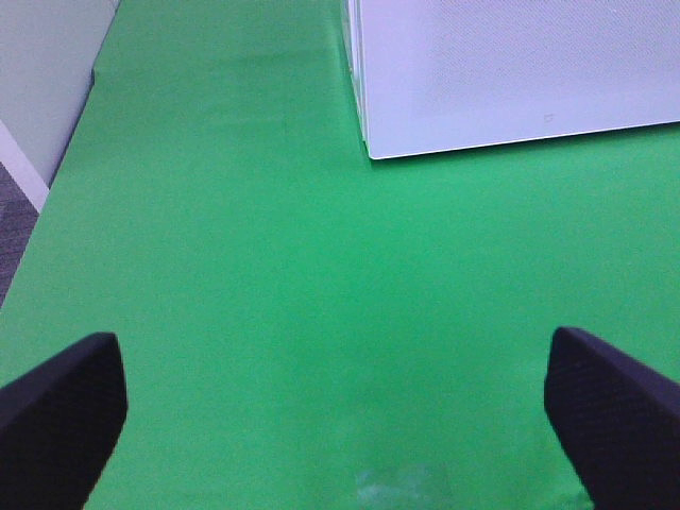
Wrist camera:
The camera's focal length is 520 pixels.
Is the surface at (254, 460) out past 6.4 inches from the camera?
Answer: Yes
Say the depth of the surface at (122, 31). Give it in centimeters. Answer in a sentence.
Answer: In this image, the depth of the surface at (122, 31) is roughly 82.8 centimeters.
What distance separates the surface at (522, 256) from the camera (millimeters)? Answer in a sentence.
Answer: The distance between the lens and the surface at (522, 256) is 454 millimeters.
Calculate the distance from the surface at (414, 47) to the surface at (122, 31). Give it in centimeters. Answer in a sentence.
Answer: The segment joining the surface at (414, 47) and the surface at (122, 31) has a length of 57.2 centimeters.
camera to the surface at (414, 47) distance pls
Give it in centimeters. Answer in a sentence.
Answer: The surface at (414, 47) has a depth from the camera of 45.4 centimeters.
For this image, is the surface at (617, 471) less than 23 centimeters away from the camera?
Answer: Yes
